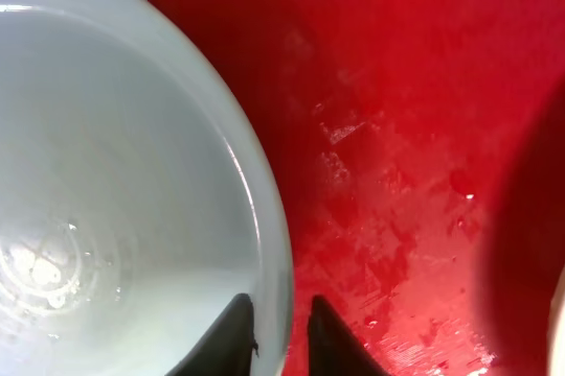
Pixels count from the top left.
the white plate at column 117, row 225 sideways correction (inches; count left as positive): 2.2
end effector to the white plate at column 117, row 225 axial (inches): 1.1
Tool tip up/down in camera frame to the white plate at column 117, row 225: up
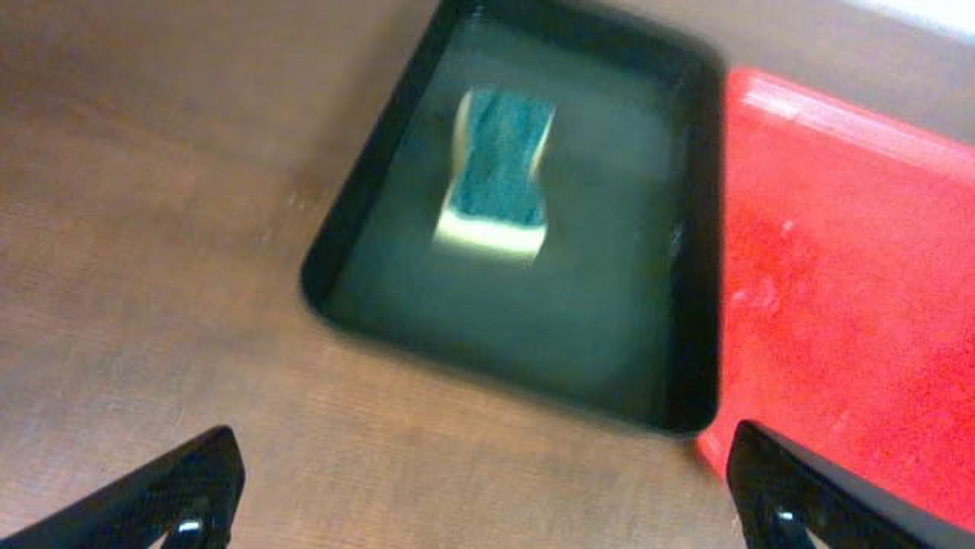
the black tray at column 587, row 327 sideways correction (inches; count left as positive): -2.1
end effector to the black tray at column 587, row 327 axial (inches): 5.9
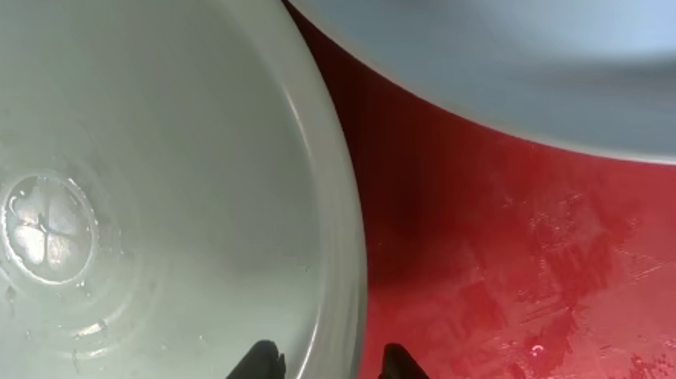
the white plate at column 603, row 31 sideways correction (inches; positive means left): -2.0
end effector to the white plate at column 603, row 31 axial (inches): 0.9
